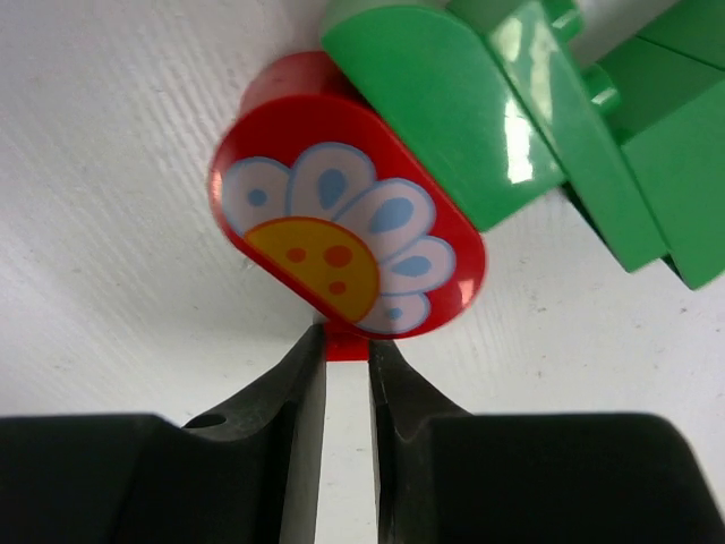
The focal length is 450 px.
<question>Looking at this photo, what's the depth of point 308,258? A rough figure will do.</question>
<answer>Approximately 91 mm</answer>
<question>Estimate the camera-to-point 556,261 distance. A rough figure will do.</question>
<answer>Approximately 137 mm</answer>
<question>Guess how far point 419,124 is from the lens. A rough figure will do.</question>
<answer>Approximately 75 mm</answer>
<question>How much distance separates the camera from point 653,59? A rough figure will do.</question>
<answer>Approximately 87 mm</answer>
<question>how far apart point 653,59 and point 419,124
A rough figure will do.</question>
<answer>Approximately 52 mm</answer>
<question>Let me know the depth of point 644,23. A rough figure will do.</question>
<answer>Approximately 95 mm</answer>
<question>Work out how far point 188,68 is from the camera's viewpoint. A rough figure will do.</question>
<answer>Approximately 97 mm</answer>
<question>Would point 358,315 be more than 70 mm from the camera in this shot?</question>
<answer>Yes</answer>
